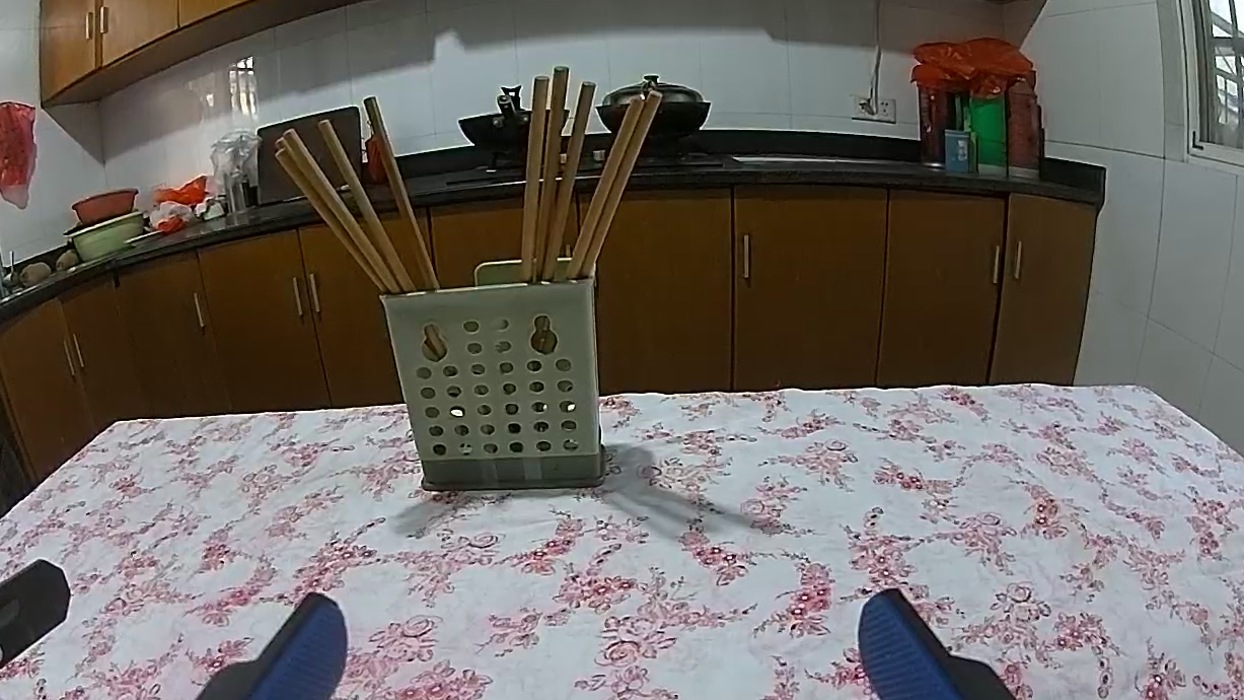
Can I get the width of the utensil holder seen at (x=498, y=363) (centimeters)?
Probably around 13.0 cm.
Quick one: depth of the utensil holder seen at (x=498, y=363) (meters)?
0.387 m, roughly.
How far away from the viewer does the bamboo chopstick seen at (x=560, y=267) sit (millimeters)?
367 mm.
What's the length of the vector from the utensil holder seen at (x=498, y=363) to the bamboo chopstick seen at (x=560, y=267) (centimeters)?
Straight line: 7.2 cm.
